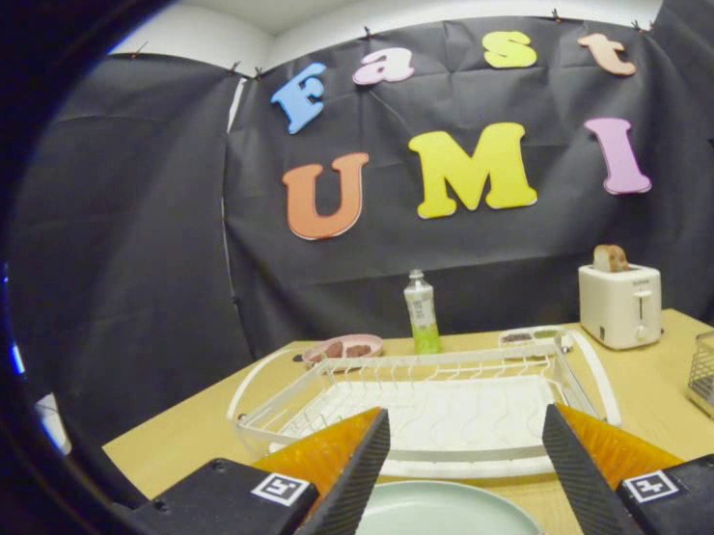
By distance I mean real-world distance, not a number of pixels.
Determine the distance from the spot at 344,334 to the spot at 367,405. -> 50.7 centimetres
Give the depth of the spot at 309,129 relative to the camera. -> 98.0 centimetres
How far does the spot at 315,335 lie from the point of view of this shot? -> 96.4 centimetres
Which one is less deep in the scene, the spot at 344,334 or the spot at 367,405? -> The spot at 367,405
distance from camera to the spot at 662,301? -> 55.0 centimetres
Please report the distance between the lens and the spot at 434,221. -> 82.9 centimetres
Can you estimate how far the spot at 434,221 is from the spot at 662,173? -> 72.9 centimetres
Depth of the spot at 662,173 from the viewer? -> 53.4 centimetres
